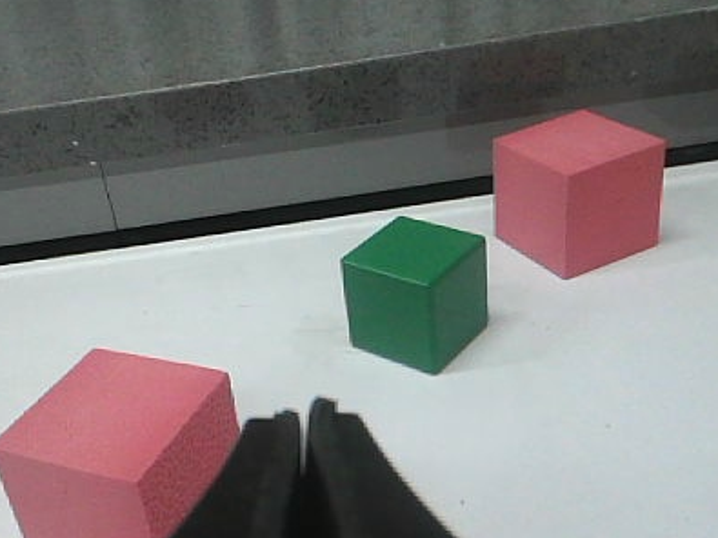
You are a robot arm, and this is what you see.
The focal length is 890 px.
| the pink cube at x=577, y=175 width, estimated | 82 mm |
